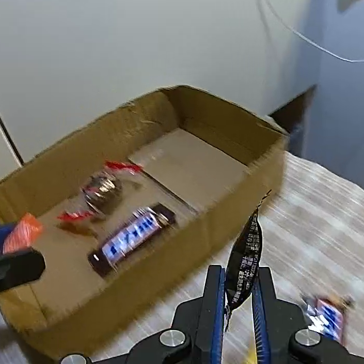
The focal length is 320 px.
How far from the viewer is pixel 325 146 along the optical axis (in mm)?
756

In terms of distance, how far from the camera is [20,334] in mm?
165

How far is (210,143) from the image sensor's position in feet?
1.158

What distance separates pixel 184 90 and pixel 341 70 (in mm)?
452

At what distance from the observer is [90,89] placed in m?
0.354

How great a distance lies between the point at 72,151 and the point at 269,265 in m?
0.221

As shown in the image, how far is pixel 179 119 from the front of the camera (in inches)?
14.99

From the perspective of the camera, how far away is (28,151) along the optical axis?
0.335 m

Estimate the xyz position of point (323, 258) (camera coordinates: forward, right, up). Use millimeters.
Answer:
(230, 111, -61)

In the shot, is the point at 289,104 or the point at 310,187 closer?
the point at 310,187

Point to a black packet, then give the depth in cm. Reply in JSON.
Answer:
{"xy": [245, 262], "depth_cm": 11.1}

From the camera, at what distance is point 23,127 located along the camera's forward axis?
318mm

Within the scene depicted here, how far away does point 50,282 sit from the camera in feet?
0.838

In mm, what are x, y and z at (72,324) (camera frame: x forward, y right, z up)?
(178, -71, -87)

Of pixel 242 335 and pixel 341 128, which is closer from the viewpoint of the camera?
pixel 242 335

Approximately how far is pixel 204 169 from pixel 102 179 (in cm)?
10.3

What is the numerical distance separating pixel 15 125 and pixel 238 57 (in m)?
0.349

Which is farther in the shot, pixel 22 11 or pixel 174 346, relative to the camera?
pixel 22 11
